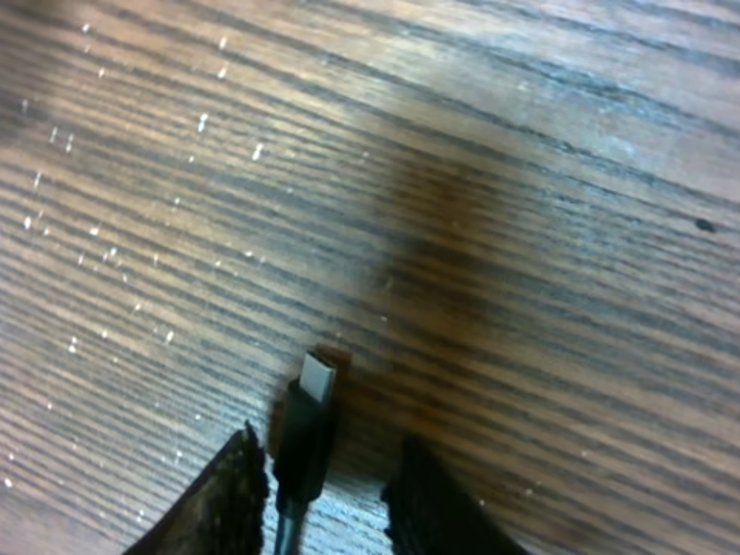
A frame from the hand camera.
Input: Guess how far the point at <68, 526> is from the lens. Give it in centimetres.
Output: Estimated at 11.8cm.
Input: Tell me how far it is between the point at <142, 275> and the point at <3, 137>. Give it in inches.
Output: Somewhere around 1.8in.
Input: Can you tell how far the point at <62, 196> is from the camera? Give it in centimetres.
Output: Looks like 10.6cm.
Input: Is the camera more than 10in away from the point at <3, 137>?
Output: no
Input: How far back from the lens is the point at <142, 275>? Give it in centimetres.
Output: 10.5cm or so.
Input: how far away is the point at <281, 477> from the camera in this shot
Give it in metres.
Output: 0.102m.
